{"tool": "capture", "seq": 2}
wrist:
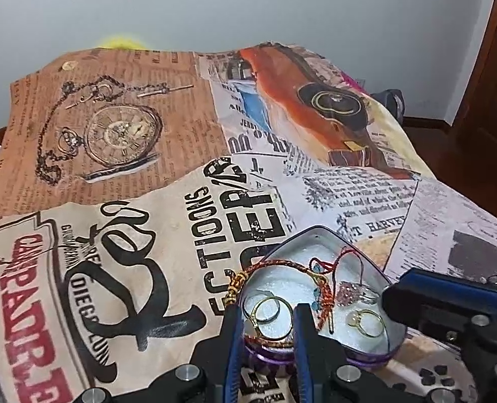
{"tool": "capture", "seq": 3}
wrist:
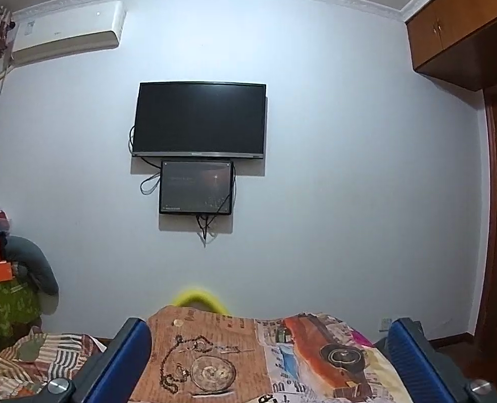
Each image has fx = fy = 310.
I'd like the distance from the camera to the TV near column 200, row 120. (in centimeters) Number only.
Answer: 164.2
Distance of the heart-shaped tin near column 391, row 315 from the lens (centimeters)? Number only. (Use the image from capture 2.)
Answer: 11.6
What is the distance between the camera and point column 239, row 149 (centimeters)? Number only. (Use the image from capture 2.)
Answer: 42.2
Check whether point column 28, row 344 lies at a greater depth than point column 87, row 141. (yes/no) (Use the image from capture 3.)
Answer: no
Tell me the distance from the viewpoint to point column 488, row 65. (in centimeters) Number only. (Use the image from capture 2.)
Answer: 137.0
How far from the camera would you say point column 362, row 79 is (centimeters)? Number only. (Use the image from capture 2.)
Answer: 155.9
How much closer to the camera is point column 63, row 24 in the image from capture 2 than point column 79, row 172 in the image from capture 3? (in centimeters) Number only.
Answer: 67.0
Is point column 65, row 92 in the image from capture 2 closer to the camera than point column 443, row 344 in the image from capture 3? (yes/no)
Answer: yes
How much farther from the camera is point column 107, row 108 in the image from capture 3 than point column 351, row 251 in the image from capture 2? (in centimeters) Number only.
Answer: 147.8
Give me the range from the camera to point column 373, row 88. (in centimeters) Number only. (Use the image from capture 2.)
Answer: 161.3
